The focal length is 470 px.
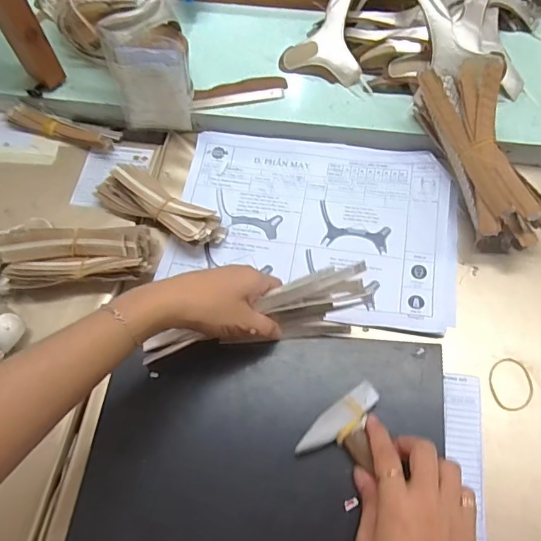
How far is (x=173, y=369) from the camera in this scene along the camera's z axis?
0.434 metres

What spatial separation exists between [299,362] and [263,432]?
6.9 centimetres

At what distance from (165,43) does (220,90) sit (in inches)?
3.85

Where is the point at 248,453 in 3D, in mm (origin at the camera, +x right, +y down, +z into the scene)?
(-18, 157, 398)

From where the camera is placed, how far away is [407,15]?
0.574m

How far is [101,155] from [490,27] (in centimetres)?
47.4

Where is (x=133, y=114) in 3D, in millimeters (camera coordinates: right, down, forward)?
(-155, -177, 561)

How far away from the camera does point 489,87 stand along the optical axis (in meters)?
0.465

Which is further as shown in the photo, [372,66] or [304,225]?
[372,66]

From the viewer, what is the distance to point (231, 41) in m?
0.618

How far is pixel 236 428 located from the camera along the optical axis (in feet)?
1.331

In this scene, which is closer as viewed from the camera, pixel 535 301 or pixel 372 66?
pixel 535 301

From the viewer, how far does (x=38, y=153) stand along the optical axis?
585 millimetres

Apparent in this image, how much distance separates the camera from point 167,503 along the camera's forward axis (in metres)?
0.382

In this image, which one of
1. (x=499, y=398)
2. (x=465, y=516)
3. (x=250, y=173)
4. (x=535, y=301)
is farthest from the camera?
(x=250, y=173)

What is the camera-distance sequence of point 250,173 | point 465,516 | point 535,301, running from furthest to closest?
point 250,173 > point 535,301 > point 465,516

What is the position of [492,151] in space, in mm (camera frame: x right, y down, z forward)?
(223, -118, 464)

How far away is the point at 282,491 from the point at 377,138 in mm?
389

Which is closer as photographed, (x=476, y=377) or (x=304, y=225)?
(x=476, y=377)

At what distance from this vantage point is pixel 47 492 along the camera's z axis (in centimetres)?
41.2

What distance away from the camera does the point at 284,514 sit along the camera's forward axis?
38.0 centimetres

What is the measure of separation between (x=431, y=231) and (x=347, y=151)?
0.456 feet

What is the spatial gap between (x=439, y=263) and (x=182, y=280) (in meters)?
0.268
